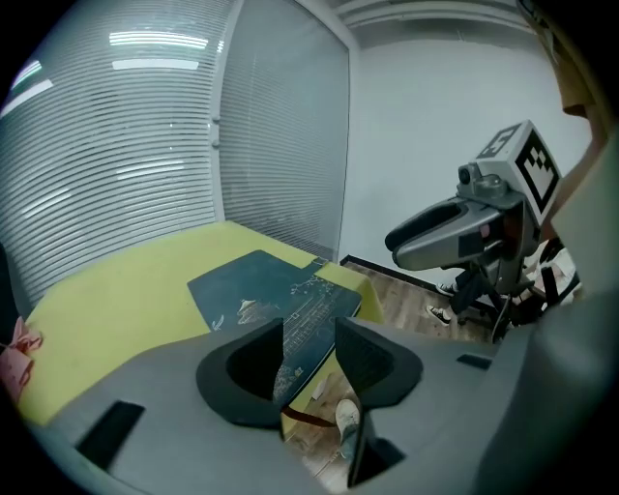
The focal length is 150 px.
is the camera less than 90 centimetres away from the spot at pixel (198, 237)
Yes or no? Yes
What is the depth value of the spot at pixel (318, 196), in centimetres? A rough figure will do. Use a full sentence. The spot at pixel (318, 196) sits 103 centimetres from the camera.
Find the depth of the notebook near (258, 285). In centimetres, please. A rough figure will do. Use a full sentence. From where the picture was taken, the notebook near (258, 285) is about 18 centimetres away.
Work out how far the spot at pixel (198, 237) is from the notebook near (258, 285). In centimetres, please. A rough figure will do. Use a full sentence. The 3D distance between the spot at pixel (198, 237) and the notebook near (258, 285) comes to 35 centimetres.
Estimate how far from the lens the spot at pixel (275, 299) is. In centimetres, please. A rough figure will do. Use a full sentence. The distance between the lens and the spot at pixel (275, 299) is 16 centimetres.
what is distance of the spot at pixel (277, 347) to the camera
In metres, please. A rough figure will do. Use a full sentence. From the viewpoint of this photo, the spot at pixel (277, 347) is 0.09 metres away.
